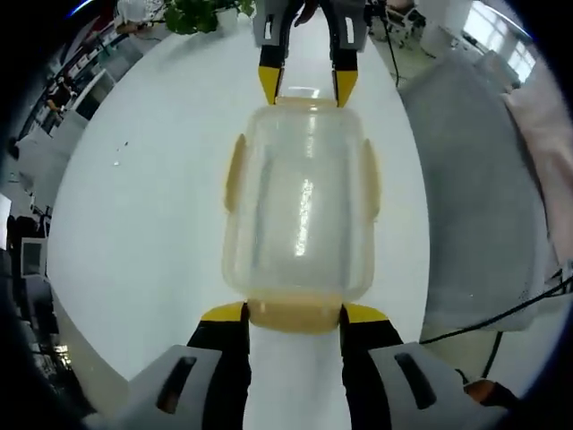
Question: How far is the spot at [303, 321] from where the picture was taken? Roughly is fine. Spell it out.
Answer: Eleven centimetres

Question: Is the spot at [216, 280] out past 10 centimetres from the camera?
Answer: Yes

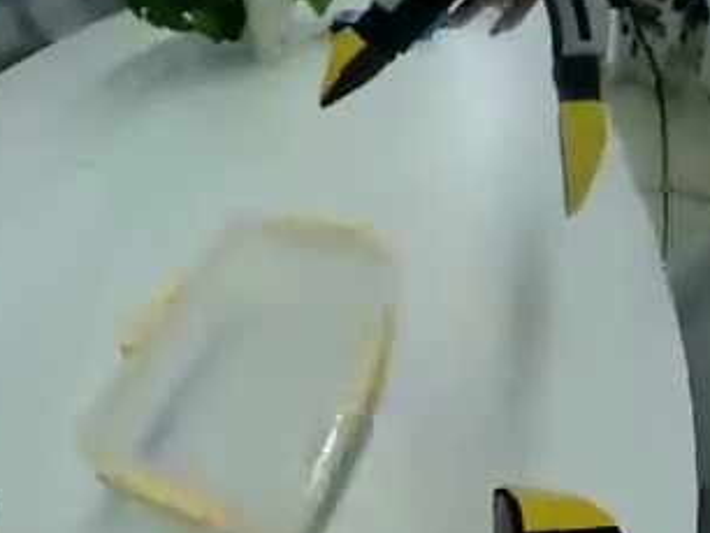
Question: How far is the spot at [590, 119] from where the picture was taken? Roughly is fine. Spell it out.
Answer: Nineteen centimetres

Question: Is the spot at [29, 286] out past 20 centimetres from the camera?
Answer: Yes

